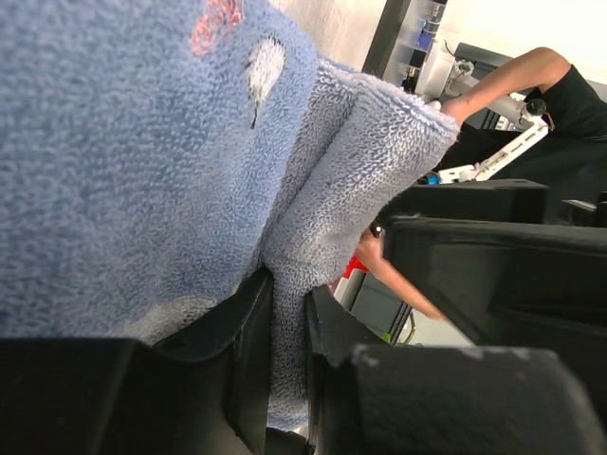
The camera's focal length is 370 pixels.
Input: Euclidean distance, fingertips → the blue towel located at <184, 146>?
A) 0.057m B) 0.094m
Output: B) 0.094m
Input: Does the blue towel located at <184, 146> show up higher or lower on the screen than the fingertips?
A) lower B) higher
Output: B) higher
